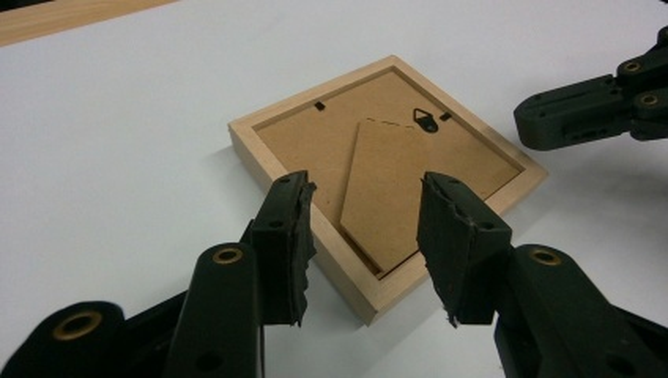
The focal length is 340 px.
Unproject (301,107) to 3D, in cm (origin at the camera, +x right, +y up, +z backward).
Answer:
(-1.9, 4.7, -19.5)

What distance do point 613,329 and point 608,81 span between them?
0.148 m

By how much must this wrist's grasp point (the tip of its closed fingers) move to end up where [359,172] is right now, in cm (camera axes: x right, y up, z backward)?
(0.3, 1.0, -5.9)

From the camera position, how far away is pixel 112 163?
0.199m

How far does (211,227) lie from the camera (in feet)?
0.590

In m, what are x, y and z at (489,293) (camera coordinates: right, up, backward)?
(0.035, -0.024, -0.077)

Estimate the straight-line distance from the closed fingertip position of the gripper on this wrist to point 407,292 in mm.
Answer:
60

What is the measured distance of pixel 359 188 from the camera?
0.165m

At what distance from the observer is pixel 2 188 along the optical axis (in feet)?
0.607

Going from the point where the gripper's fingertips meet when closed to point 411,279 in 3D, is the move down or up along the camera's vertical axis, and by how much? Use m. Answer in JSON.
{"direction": "down", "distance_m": 0.035}

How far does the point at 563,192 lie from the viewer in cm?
20.9

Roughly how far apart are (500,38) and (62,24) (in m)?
0.395

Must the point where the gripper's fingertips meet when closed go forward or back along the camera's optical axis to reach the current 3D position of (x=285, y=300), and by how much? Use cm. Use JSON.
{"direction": "back", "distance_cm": 3.4}

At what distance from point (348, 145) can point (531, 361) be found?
0.137 metres

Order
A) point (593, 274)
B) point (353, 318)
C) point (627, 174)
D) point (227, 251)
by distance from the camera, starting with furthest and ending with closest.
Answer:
point (627, 174) → point (593, 274) → point (353, 318) → point (227, 251)

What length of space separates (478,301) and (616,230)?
0.576 ft

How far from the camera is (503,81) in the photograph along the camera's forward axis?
269mm

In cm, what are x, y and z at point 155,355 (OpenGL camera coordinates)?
(-3.3, -3.0, -6.2)

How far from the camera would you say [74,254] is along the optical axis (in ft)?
0.546

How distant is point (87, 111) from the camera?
0.728 ft

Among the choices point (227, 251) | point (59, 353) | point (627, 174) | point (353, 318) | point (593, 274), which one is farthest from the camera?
point (627, 174)

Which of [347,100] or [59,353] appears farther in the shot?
[347,100]

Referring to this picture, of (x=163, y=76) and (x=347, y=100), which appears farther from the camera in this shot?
(x=163, y=76)

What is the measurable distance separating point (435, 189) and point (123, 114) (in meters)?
0.215

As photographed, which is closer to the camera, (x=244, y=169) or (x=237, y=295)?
(x=237, y=295)

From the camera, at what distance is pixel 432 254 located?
3.71 inches

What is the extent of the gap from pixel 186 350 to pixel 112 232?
15.5 cm
